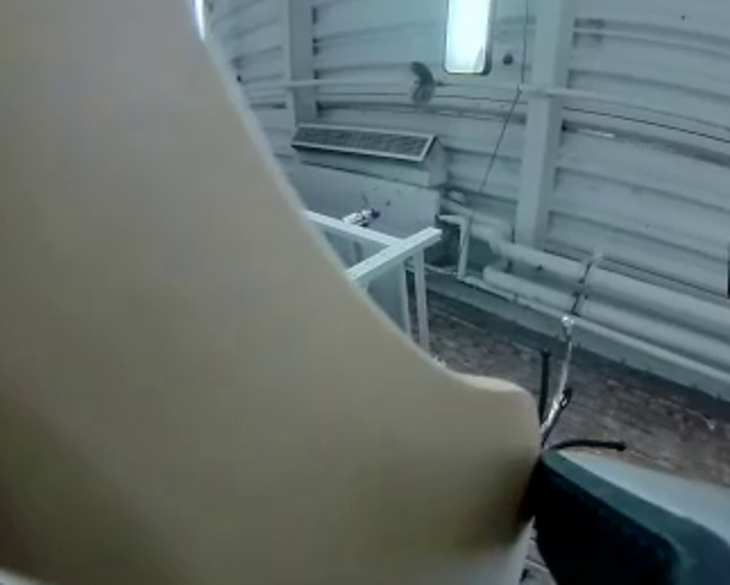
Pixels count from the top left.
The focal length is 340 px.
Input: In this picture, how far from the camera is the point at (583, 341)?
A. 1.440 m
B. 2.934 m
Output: A
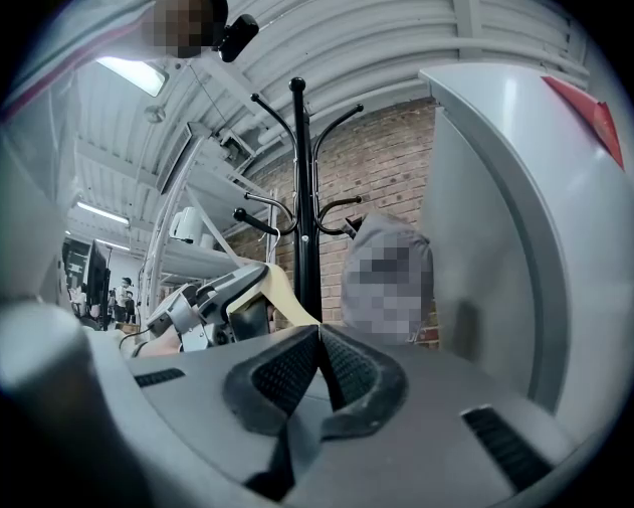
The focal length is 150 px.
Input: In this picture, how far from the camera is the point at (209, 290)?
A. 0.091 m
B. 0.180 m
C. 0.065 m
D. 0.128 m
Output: B
